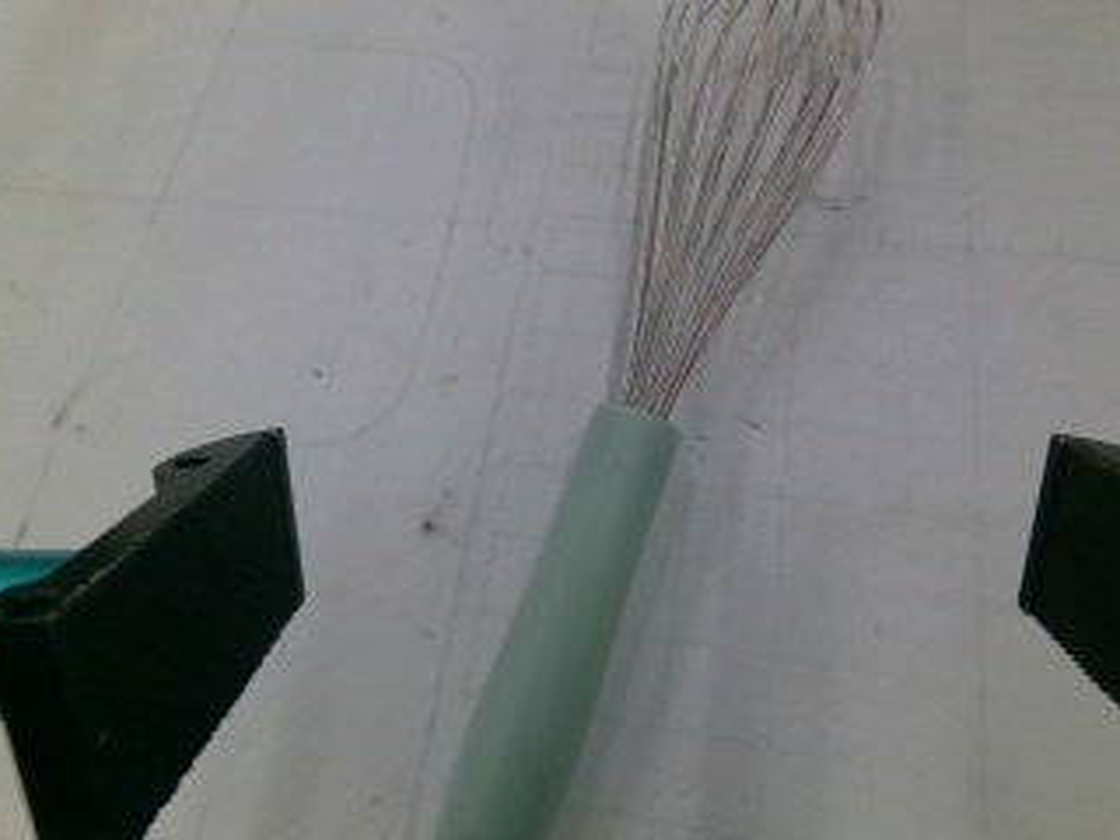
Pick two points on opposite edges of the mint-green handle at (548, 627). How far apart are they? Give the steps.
Physical span ≈ 2.3 cm
Endpoints: (515, 615), (611, 649)
Span in the image = √((611 − 515)² + (649 − 615)²) = 102 px
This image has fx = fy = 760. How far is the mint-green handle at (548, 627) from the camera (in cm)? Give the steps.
Distance = focal length × physical span ÷ span in the image = 760 × 2.3 ÷ 102 = 17.1 cm
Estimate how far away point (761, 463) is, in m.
0.197
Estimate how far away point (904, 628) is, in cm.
18.0
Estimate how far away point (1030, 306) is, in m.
0.207
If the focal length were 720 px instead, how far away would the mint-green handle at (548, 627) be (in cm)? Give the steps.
Distance = focal length × physical span ÷ span in the image = 720 × 2.3 ÷ 102 = 16.2 cm
